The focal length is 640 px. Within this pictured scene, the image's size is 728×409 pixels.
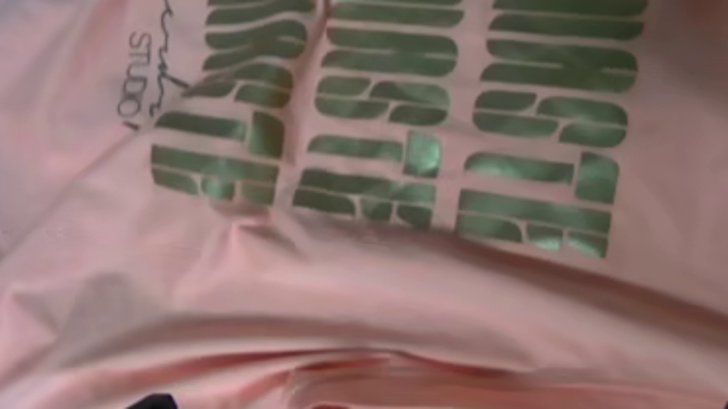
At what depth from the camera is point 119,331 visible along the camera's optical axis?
0.32 meters

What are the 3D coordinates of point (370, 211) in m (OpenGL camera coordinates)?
(0.004, -0.003, -0.284)

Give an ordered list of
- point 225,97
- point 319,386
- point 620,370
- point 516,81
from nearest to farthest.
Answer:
point 620,370, point 516,81, point 319,386, point 225,97

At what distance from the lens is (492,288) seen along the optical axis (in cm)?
26.0

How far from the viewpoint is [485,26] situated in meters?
0.27

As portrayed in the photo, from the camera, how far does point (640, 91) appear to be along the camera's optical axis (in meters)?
0.24

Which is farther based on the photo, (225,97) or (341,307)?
(225,97)

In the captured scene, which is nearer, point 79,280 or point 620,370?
point 620,370

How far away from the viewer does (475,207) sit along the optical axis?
0.27 meters

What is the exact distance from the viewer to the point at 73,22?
1.149 feet

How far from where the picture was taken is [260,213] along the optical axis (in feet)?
0.98

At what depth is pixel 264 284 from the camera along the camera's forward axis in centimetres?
29.6

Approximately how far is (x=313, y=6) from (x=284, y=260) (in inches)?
4.59

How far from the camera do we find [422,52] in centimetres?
27.9

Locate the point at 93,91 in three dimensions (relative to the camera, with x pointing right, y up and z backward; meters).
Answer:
(-0.135, 0.057, -0.343)

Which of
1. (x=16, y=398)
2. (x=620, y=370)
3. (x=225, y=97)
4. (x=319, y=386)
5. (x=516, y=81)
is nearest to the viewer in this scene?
(x=620, y=370)

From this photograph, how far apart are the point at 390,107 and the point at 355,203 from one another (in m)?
0.04

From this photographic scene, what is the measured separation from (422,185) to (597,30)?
0.10m

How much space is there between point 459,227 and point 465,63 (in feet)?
0.23

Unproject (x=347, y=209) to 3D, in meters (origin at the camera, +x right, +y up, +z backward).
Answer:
(-0.006, -0.002, -0.288)

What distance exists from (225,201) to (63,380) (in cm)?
12.4

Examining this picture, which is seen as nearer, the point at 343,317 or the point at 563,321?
the point at 563,321

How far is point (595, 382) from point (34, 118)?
30.6cm
